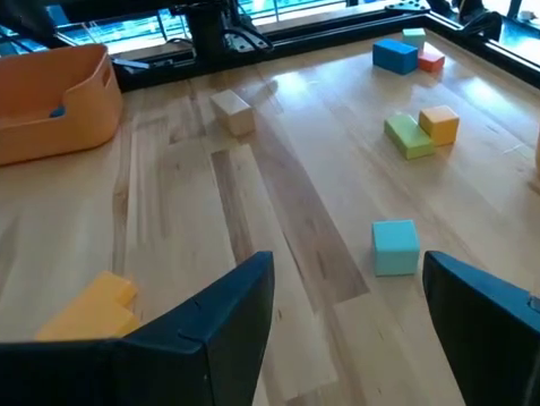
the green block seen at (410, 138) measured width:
3.2 centimeters
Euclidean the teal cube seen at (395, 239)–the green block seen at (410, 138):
15.1 centimeters
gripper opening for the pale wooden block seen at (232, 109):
3.5 centimeters
